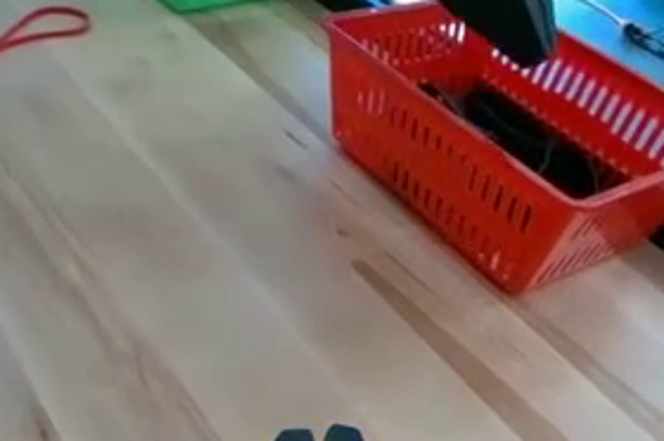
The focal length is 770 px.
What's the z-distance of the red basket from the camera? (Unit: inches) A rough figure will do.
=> 11 inches
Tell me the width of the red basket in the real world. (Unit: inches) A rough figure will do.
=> 6 inches
